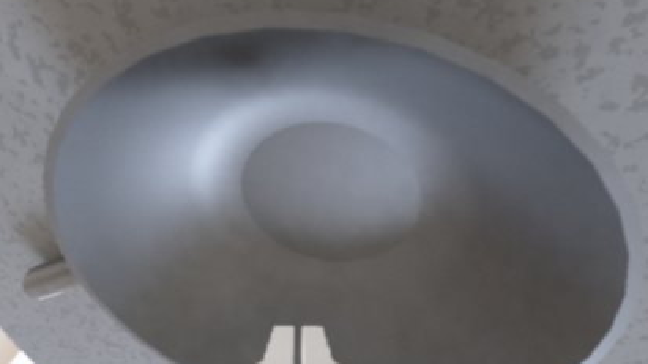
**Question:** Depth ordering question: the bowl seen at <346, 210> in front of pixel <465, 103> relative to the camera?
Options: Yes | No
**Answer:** No

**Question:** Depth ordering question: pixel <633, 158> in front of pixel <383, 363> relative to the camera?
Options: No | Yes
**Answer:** Yes

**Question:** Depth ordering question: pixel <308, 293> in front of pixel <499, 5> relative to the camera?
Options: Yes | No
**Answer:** No

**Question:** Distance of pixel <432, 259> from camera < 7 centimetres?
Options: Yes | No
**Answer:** No

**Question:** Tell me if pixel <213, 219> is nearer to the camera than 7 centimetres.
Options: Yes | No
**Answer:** No

